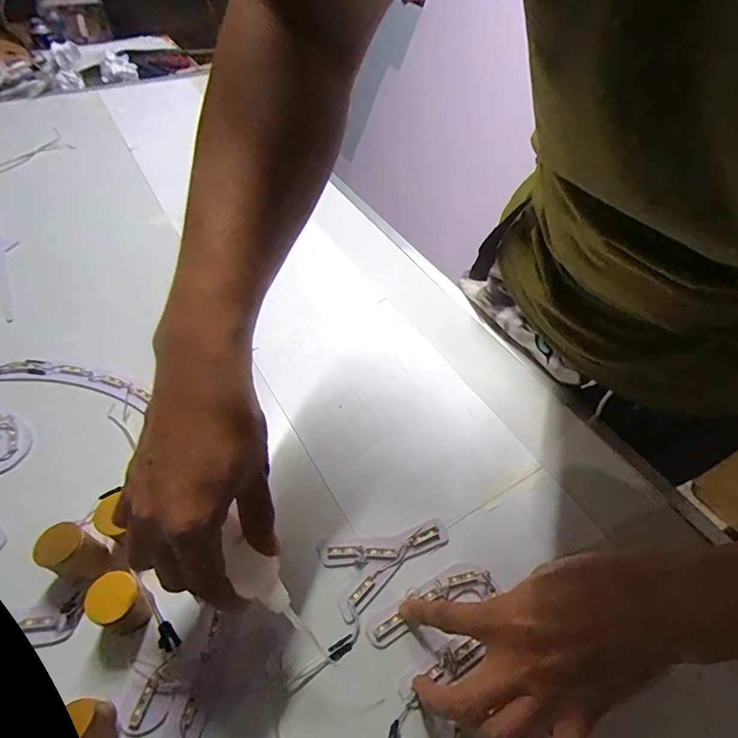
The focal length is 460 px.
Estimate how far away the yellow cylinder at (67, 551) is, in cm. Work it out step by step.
Edge pixels: (44, 530), (101, 575)
Actual size ≈ 5.5 cm
Size in pixels = √((101 - 44)² + (575 - 530)²) = 73 px
Distance = focal length × actual size / size in pixels = 460 × 5.5 / 73 = 34.7 cm
